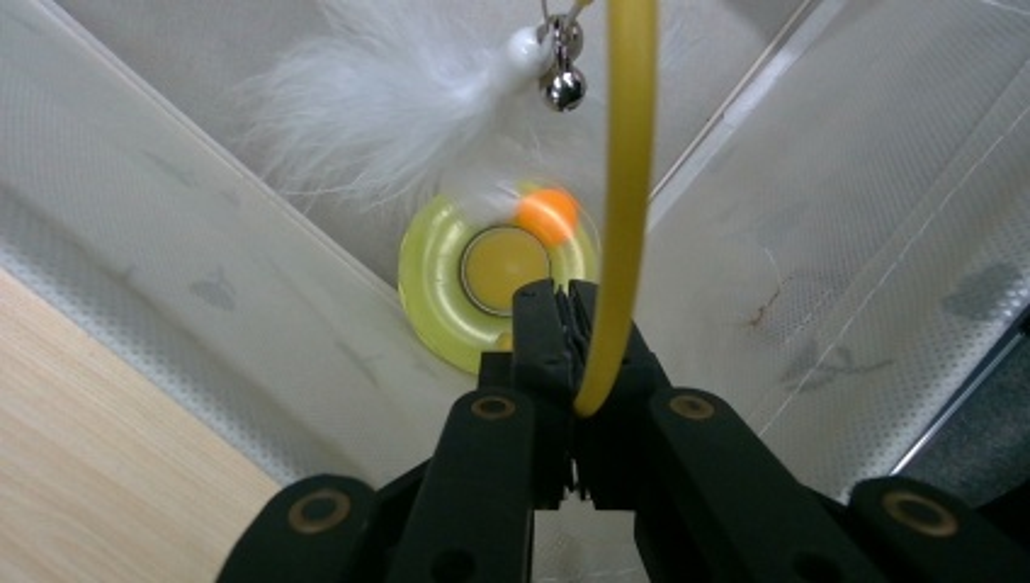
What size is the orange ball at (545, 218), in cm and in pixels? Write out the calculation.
True size ~ 2.5 cm
Opposite edges: (516, 218), (576, 218)
Size in the image = 576 - 516 = 60 px
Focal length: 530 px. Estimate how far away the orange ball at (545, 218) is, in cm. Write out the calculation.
Distance = focal length * true size / size in the image = 530 * 2.5 / 60 = 22.1 cm
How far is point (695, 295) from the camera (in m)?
0.179
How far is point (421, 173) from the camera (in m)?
0.261
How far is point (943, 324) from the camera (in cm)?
8.9
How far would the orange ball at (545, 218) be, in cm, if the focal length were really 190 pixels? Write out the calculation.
Distance = focal length * true size / size in the image = 190 * 2.5 / 60 = 7.9 cm
